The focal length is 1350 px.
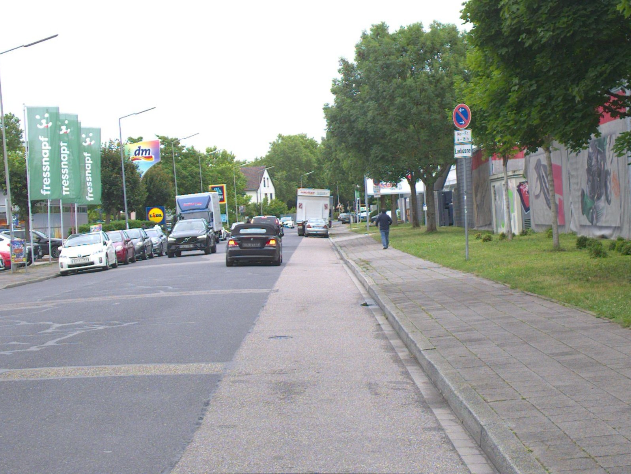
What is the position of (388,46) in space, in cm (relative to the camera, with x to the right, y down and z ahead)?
(347, -900, 6441)

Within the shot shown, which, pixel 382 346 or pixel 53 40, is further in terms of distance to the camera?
pixel 53 40

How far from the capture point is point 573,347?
13048mm

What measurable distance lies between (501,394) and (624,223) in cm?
2928

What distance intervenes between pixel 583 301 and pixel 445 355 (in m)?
4.96

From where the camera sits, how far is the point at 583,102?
841 inches

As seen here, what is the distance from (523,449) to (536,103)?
1459 cm

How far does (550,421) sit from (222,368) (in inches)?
198

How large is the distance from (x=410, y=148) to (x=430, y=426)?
54.5 m

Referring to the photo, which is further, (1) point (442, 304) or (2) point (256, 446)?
(1) point (442, 304)

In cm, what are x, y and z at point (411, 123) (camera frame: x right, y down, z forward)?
(447, -527, 6327)

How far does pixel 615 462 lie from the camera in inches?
296

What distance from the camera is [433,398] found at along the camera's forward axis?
445 inches

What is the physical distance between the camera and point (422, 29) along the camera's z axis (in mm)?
65255

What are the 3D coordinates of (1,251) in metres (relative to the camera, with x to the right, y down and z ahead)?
(-12.26, 0.54, 52.64)

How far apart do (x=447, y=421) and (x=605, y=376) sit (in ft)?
5.15

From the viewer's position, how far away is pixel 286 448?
8847 millimetres

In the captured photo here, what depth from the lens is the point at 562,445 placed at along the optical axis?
8.05 meters

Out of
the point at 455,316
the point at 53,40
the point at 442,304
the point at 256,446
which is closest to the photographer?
the point at 256,446

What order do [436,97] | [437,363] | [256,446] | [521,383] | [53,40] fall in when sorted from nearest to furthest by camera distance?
[256,446]
[521,383]
[437,363]
[53,40]
[436,97]

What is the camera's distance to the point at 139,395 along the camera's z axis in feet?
37.0

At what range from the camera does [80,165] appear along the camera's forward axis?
61810mm

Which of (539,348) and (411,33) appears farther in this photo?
(411,33)
